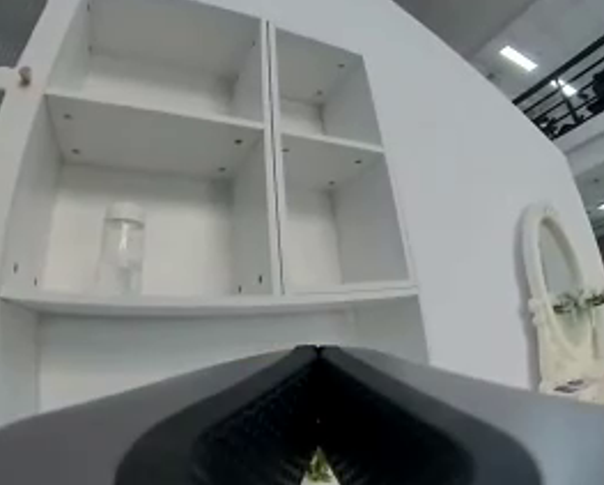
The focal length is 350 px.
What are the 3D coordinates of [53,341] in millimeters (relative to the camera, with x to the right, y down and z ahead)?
(-452, 194, 564)

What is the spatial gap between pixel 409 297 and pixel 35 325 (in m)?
0.687

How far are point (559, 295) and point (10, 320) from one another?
1876mm

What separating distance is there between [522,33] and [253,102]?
228.42 inches

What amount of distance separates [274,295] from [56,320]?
1.383 feet

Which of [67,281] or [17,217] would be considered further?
[67,281]

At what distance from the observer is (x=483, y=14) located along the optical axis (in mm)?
4037

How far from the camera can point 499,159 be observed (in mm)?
1405

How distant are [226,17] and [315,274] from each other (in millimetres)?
630

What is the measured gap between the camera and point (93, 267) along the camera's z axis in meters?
0.620

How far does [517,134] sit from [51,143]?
6.478 feet

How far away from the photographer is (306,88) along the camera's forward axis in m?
0.899

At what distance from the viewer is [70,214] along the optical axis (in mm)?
620

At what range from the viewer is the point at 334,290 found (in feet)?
1.871

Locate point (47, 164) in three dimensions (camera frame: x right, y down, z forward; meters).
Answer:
(-0.444, -0.122, 0.515)

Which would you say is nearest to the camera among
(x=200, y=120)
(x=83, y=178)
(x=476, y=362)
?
(x=200, y=120)

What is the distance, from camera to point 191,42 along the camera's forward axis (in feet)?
2.332

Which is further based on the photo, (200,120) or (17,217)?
(200,120)

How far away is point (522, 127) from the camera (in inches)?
65.86

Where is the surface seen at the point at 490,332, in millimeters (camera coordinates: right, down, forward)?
(602, 304, 1038)

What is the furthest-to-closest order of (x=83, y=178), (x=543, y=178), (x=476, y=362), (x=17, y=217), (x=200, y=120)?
(x=543, y=178)
(x=476, y=362)
(x=83, y=178)
(x=200, y=120)
(x=17, y=217)

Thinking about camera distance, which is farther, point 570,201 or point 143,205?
point 570,201

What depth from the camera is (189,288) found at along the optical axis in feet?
2.283
